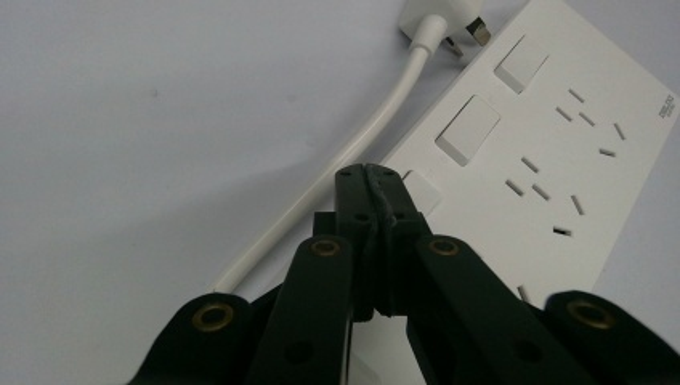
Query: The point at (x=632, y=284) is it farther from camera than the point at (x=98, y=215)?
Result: Yes
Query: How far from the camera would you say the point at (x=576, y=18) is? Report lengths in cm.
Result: Roughly 16.1 cm
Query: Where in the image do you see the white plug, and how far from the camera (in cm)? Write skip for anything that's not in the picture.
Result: (x=441, y=20), 14.4 cm
